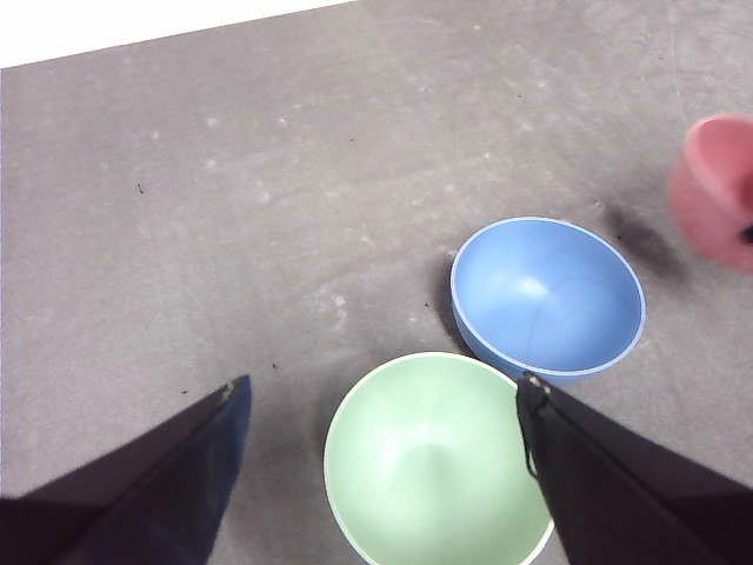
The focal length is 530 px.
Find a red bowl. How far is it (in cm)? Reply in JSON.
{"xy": [712, 194], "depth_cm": 40.0}
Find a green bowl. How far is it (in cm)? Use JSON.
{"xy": [428, 465], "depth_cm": 39.6}
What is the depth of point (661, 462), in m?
0.088
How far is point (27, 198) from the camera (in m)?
0.554
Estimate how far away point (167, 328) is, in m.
0.470
